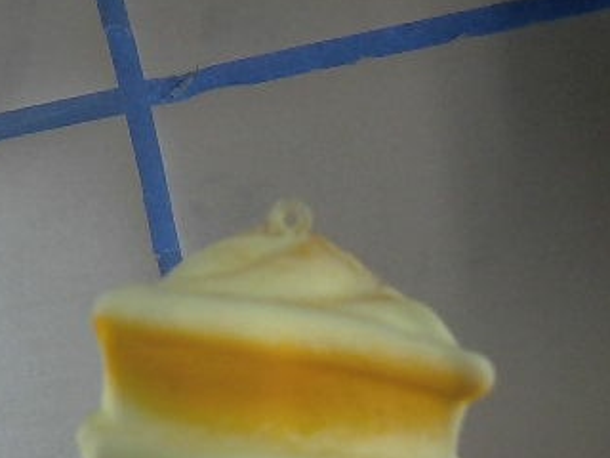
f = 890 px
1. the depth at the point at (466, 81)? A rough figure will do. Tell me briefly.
Around 34 centimetres.
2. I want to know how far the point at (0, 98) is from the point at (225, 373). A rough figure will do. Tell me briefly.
About 25 centimetres apart.
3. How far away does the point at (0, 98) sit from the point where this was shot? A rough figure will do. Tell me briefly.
Estimated at 33 centimetres.
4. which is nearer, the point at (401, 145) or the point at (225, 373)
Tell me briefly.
The point at (225, 373), it seems.
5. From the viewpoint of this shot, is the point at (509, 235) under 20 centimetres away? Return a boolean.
false
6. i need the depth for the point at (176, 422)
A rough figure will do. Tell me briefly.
About 11 centimetres from the camera.
